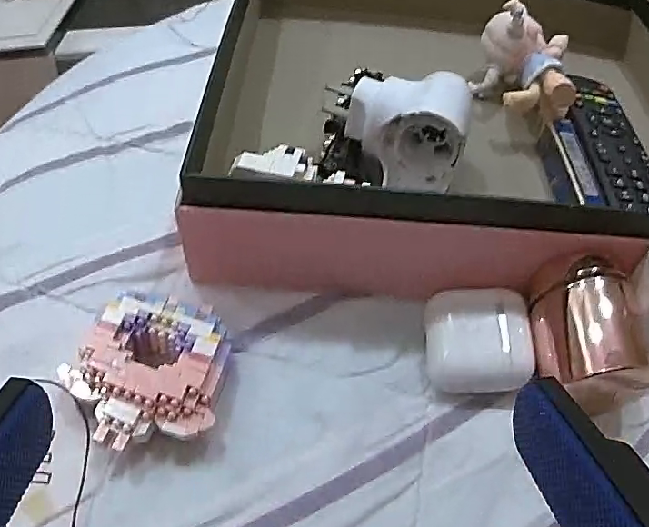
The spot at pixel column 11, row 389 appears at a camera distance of 0.096 metres.
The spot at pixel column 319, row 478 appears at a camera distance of 0.184 metres.
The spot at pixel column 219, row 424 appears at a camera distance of 0.193 metres.
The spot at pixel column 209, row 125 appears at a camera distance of 0.220 metres.
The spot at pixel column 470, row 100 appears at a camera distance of 0.241 metres.
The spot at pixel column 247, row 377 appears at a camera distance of 0.205 metres.
